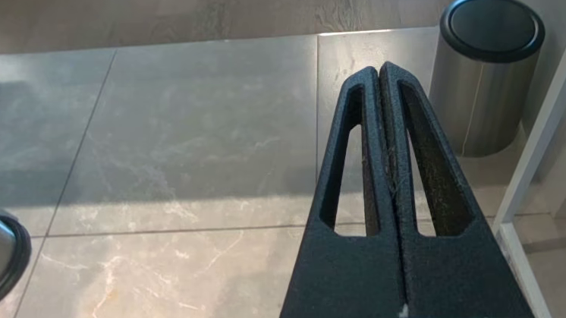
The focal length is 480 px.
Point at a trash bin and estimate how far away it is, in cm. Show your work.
Pixel: (492, 28)
Opposite edges: (433, 69), (529, 83)
Span in pixels = sqrt((529 - 433)^2 + (83 - 69)^2) = 97 px
Physical span: about 19.5 cm
Distance = focal length * physical span / span in pixels = 480 * 19.5 / 97 = 96.5 cm
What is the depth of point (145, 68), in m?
1.353
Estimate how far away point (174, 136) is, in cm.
120.1
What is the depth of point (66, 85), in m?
1.330
